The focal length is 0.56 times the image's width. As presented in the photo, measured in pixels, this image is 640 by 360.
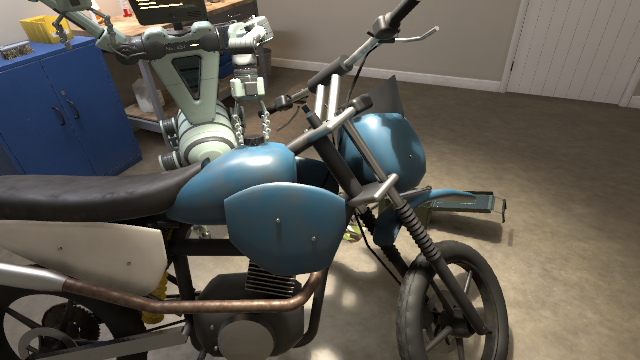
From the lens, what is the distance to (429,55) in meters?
3.60

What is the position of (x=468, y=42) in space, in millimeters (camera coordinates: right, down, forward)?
(1372, -1271, 3380)

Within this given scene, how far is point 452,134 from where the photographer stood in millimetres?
2875

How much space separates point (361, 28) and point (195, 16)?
104.24 inches

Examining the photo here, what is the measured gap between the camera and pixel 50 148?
2.18 metres

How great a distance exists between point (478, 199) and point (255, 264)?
126.1 centimetres

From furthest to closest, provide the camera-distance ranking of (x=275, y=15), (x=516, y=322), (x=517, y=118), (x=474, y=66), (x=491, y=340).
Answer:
(x=275, y=15) → (x=474, y=66) → (x=517, y=118) → (x=516, y=322) → (x=491, y=340)

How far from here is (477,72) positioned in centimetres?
348.7

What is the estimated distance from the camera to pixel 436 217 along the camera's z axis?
2.11 metres

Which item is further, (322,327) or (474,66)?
(474,66)

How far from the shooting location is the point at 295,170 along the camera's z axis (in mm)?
1097

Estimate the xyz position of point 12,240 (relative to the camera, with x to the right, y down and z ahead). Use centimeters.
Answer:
(-85.6, 16.8, 101.8)

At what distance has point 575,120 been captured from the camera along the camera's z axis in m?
2.96

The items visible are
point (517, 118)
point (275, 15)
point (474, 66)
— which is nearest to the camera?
point (517, 118)

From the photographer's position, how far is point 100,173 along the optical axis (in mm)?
2506

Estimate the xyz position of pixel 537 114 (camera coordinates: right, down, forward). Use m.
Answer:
(1.829, -0.551, 3.076)

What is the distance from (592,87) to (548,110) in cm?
44.3

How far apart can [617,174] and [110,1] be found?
12.357 feet

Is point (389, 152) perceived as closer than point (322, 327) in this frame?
Yes

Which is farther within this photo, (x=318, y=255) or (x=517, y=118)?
(x=517, y=118)

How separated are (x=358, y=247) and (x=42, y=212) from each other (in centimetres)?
137.9

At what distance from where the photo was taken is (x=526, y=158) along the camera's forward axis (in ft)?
8.37

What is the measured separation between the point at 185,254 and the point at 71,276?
0.31 m
